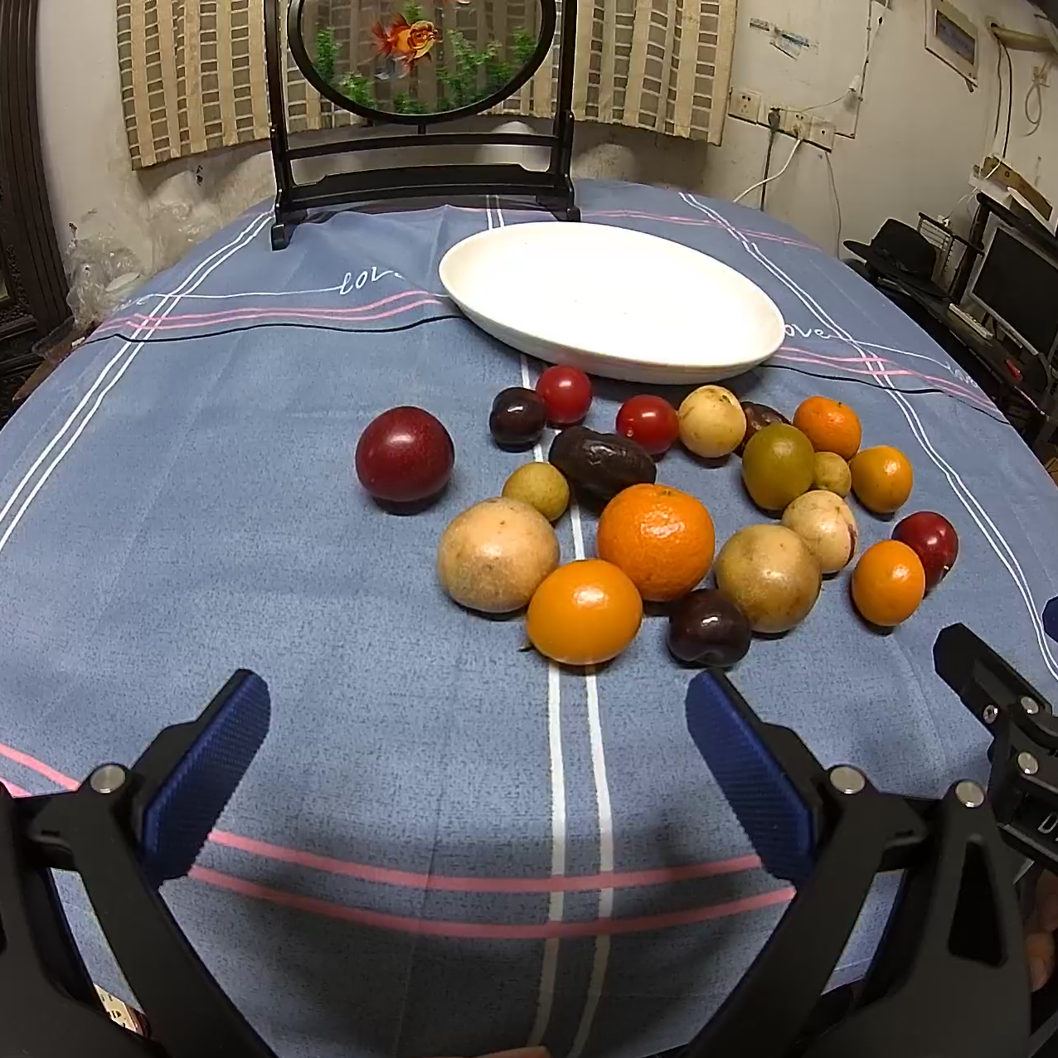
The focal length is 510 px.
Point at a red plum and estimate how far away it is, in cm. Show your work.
Pixel: (404, 454)
Opposite edges: (405, 405), (405, 507)
Apparent size = 507 − 405 = 102 px
True size ≈ 4.3 cm
Distance = focal length × true size / apparent size = 510 × 4.3 / 102 = 21.5 cm
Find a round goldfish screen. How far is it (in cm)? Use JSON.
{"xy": [422, 99], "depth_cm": 43.7}
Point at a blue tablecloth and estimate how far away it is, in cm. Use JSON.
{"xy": [226, 515], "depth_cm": 21.9}
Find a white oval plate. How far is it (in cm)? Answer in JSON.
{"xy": [608, 299], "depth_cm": 36.0}
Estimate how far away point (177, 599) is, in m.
0.19
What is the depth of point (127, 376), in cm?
30.1
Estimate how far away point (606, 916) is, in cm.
10.6
